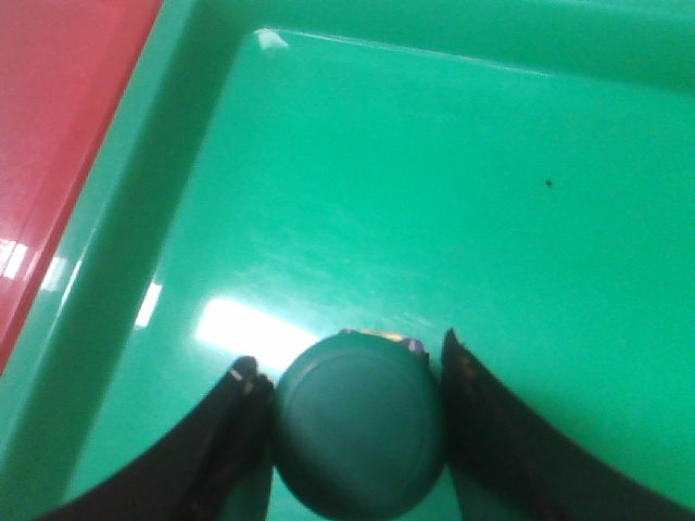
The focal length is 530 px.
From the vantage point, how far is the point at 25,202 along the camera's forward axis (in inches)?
9.26

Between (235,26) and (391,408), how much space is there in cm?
19.5

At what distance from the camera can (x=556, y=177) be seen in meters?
0.208

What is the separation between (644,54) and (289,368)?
178 millimetres

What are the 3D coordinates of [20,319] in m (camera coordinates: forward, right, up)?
(0.200, -0.120, -0.027)

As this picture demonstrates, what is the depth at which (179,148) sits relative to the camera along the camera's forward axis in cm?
22.6

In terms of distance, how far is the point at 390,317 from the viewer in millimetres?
203

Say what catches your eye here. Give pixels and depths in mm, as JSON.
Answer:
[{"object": "green cap", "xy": [358, 429], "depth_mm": 98}]

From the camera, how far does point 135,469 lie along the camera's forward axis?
7.3 centimetres

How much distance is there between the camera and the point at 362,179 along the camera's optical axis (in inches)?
8.68

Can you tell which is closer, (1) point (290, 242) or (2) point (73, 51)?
(1) point (290, 242)

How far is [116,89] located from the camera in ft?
0.721

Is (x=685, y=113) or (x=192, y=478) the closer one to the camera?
(x=192, y=478)

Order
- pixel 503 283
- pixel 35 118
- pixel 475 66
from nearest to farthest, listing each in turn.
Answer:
pixel 503 283
pixel 475 66
pixel 35 118

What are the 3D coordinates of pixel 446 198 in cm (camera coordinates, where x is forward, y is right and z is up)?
(21.2, 4.1, 2.0)

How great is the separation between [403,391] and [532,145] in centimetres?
14.6

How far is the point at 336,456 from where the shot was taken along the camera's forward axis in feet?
0.317

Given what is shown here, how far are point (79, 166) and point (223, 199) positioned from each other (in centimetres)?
5.6
